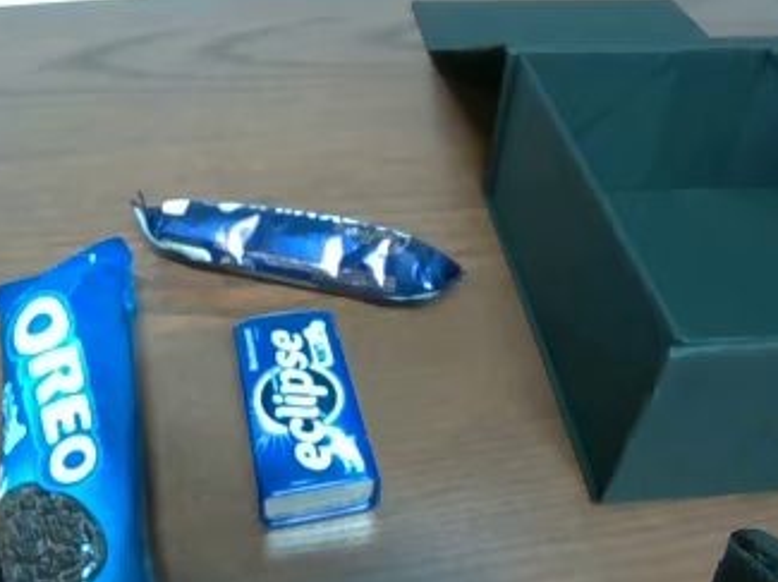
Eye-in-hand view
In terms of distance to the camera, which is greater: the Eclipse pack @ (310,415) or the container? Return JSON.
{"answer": "container"}

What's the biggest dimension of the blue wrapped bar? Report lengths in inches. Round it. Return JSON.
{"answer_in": 6}

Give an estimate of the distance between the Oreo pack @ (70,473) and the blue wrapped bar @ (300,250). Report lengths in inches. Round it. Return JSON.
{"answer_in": 5}

